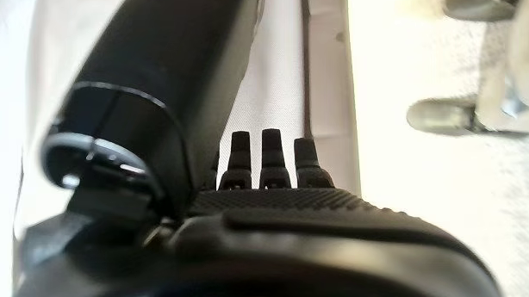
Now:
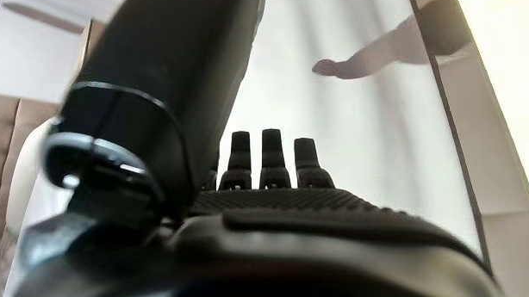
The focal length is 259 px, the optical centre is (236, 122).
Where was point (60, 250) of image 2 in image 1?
on the gripper
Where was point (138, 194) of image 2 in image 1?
on the gripper
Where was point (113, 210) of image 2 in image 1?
on the gripper
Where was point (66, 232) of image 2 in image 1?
on the gripper
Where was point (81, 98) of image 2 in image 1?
on the gripper
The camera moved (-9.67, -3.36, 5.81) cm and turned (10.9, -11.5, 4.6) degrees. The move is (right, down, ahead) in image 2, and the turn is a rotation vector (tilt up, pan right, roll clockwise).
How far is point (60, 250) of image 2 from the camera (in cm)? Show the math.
Same point in image 1: it moves with the camera, so can't triangulate
Estimated depth ~ 4.9 cm
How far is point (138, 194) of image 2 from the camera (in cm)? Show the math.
Same point in image 1: it moves with the camera, so can't triangulate
Estimated depth ~ 5.7 cm
